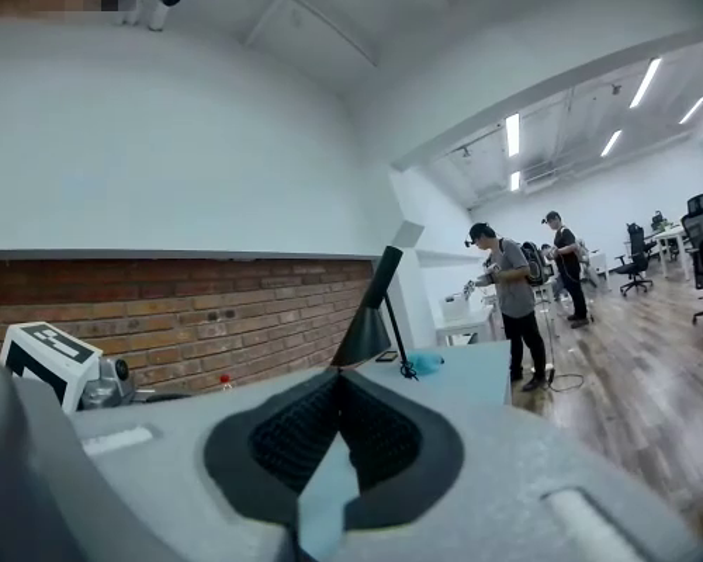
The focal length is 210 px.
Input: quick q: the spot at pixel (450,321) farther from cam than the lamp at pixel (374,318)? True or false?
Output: True
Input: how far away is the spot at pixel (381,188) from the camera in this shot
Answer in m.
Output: 1.50m
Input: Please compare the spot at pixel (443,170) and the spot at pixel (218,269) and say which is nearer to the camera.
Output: The spot at pixel (218,269)
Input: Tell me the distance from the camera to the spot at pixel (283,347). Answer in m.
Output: 0.93m
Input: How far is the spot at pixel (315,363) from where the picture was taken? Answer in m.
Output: 1.05m
